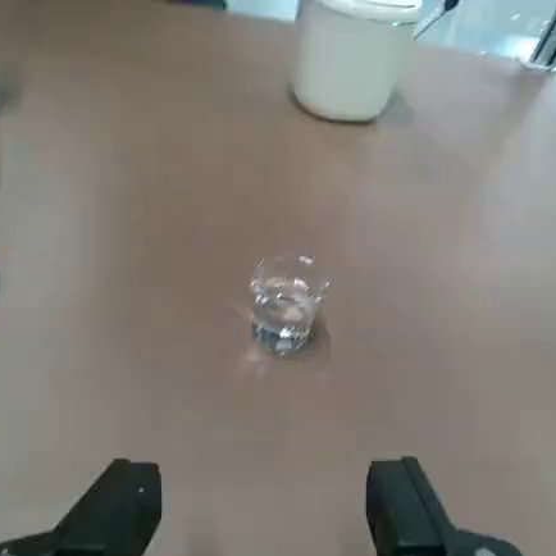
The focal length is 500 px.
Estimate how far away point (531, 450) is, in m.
0.356
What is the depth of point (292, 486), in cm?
30.3
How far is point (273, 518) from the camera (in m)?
0.288
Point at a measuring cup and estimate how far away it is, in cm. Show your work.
Position in the image: (287, 302)
Edges: (249, 291), (317, 312)
Apparent size = sqrt((317 - 249)^2 + (312 - 291)^2) = 71 px
True size: about 5.5 cm
Distance from the camera = focal length * true size / apparent size = 500 * 5.5 / 71 = 38.7 cm
